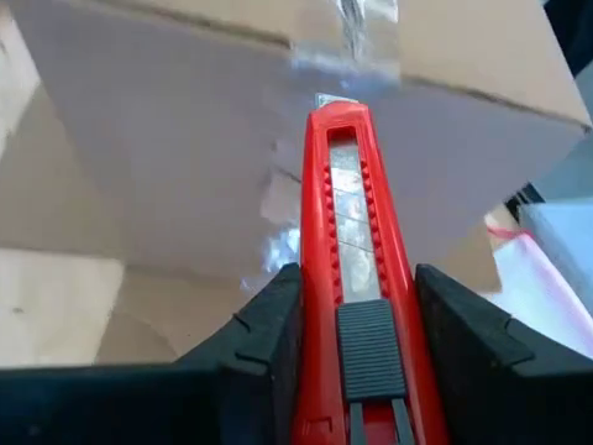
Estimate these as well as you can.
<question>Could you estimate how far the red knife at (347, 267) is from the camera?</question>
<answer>about 10.1 cm</answer>
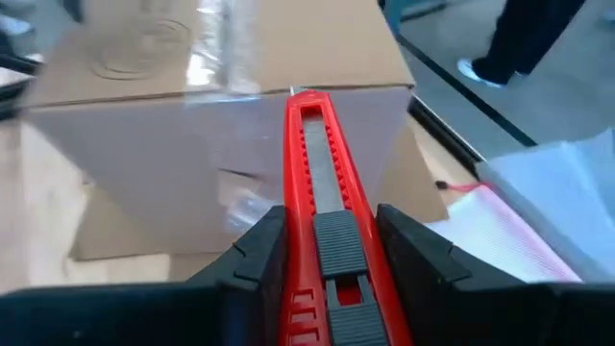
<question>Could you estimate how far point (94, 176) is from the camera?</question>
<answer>about 25.1 cm</answer>
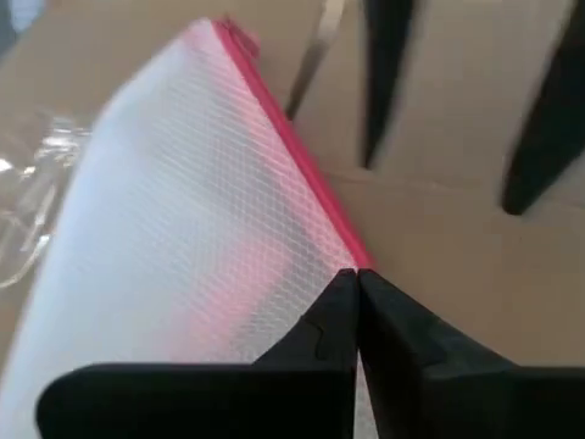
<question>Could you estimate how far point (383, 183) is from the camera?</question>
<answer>about 20.7 cm</answer>
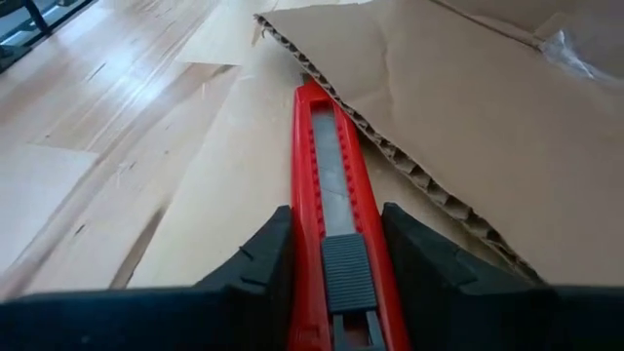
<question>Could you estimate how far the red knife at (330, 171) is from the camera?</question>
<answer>about 11.1 cm</answer>
